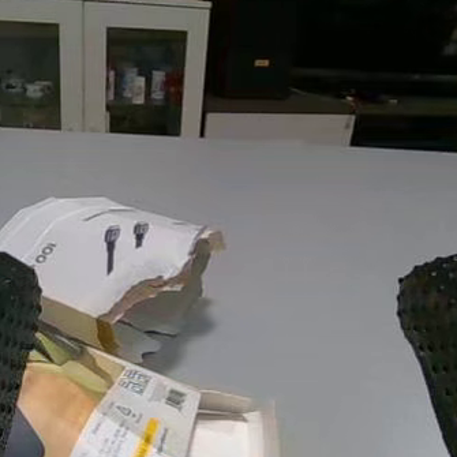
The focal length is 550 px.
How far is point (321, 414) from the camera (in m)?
0.253
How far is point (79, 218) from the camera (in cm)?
30.2
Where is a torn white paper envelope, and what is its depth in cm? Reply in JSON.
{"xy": [113, 263], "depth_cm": 26.5}
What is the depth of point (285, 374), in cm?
27.8
